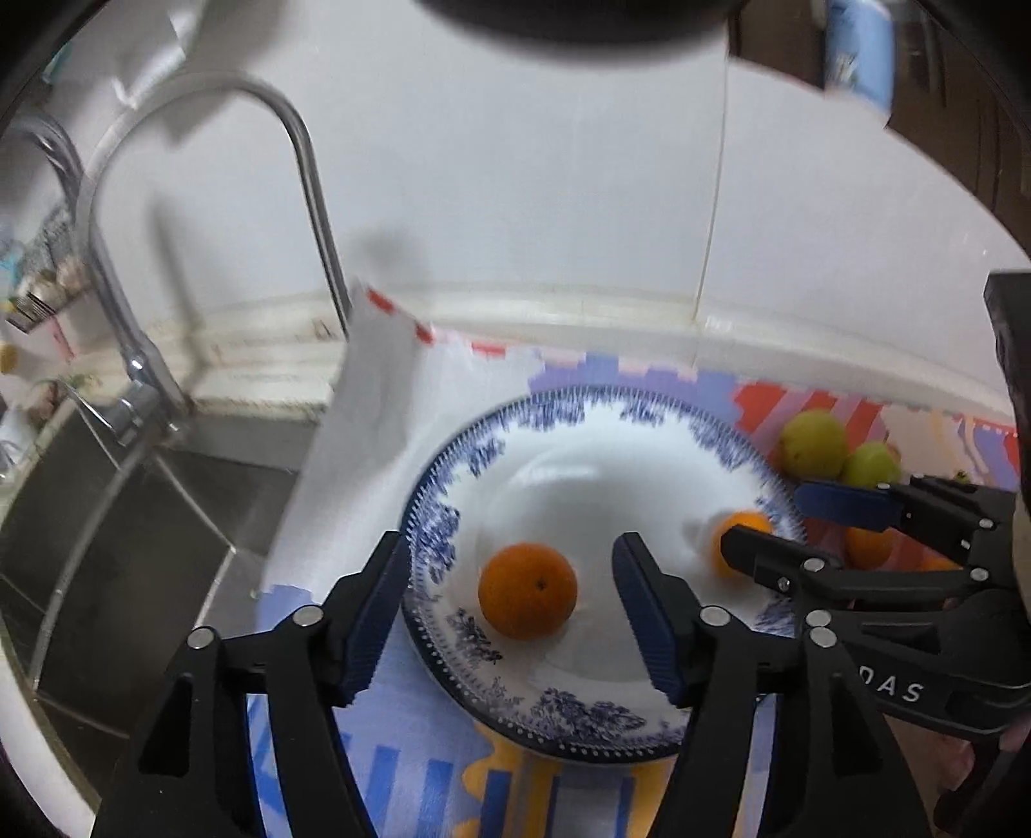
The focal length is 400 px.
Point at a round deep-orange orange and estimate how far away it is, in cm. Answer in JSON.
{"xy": [527, 600], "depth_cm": 14.2}
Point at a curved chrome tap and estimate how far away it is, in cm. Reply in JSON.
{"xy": [303, 162], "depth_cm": 13.6}
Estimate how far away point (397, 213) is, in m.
0.24
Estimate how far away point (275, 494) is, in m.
0.25
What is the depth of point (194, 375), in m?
0.34
